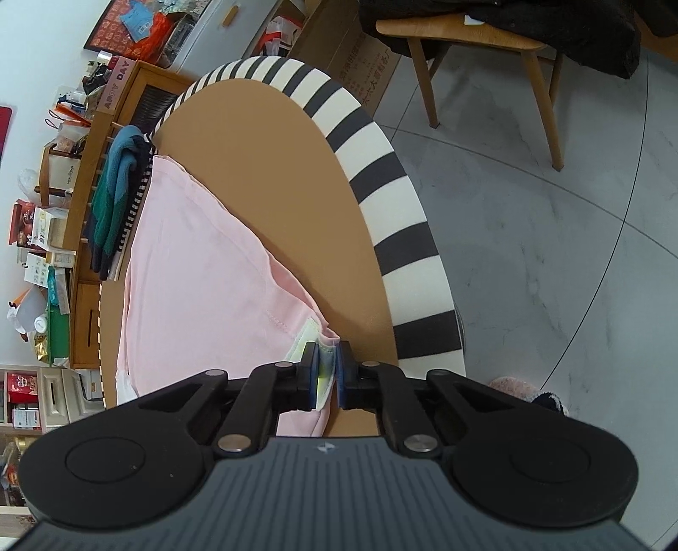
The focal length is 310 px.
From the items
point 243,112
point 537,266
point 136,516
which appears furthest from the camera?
point 537,266

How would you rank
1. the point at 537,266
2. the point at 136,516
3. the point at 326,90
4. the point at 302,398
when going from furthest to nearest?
1. the point at 537,266
2. the point at 326,90
3. the point at 302,398
4. the point at 136,516

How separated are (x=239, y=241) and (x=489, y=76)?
1.008 metres

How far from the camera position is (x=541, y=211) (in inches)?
27.05

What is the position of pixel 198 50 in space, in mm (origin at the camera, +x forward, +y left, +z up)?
(770, 420, 732)

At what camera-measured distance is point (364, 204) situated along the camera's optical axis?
0.168m

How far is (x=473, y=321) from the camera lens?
790 mm

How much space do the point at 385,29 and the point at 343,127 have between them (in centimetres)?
57.5

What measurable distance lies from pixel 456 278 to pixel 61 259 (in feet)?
4.181

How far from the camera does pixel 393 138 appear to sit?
0.996 meters

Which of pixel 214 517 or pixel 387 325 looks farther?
pixel 387 325

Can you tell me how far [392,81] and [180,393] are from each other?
4.067 feet

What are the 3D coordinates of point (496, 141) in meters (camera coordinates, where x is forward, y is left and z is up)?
(0.771, -0.486, 0.392)

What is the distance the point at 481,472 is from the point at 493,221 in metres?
0.863

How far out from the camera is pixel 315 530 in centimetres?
3.6

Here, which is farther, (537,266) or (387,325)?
(537,266)

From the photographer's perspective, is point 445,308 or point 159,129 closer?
point 445,308

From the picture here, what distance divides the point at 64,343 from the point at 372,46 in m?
1.592

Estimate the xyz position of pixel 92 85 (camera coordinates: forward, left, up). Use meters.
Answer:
(0.584, 0.670, 0.542)

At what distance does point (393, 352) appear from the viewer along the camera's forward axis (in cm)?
15.3

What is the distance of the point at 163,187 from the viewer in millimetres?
378

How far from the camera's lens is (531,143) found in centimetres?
70.3

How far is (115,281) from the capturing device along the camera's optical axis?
54.6 cm
